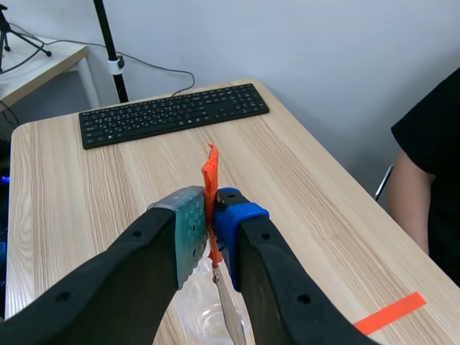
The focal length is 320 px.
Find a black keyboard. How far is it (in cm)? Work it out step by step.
Position in the image: (124, 123)
Edges: (81, 131), (260, 96)
Size in pixels = √((260 − 81)² + (131 − 96)²) = 182 px
Real size ≈ 42.3 cm
Depth = focal length × real size ÷ size in pixels = 320 × 42.3 ÷ 182 = 74.4 cm
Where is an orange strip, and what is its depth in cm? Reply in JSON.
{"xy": [404, 306], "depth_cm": 44.9}
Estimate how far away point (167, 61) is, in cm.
91.8
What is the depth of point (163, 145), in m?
0.674
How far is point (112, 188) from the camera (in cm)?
58.7
